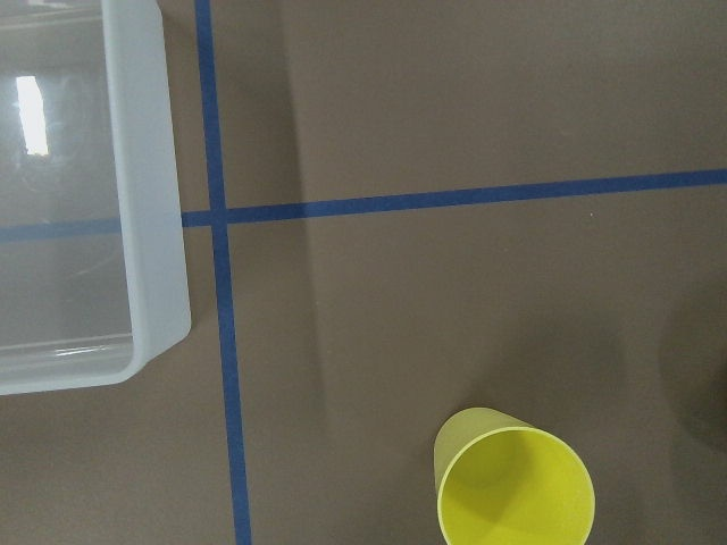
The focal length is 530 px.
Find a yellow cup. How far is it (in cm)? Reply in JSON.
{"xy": [514, 485], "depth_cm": 32.6}
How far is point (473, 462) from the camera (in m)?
0.338
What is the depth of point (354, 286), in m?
0.340
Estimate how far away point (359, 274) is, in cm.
34.0
